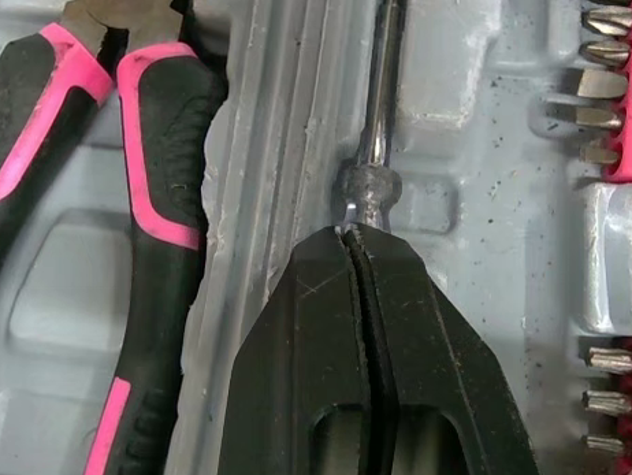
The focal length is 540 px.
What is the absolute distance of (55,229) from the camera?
11.3cm

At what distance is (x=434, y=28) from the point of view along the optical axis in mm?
112

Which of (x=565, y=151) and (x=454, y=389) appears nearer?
(x=454, y=389)

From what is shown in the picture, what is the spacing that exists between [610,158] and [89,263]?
109 mm

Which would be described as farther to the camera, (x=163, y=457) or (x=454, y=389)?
(x=163, y=457)

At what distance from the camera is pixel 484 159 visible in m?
0.114

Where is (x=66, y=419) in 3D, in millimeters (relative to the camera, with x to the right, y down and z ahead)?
(-50, 37, 108)

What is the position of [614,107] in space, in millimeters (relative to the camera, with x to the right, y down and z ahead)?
(63, -27, 112)

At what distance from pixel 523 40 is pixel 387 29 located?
0.098 feet

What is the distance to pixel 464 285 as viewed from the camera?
11.1cm

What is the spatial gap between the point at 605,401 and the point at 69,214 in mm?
113

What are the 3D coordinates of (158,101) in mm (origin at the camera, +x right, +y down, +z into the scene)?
(-32, -28, 107)

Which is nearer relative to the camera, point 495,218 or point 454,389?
point 454,389

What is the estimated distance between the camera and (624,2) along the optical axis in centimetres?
11.5

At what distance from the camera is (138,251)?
0.343 feet

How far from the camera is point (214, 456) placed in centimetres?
9.9

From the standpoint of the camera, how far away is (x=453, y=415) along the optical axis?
5.9cm

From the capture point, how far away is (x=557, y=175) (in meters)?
0.113

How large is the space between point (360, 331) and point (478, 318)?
0.050 metres

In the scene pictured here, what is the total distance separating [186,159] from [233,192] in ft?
0.040

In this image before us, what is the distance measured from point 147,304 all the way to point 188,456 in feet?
0.094
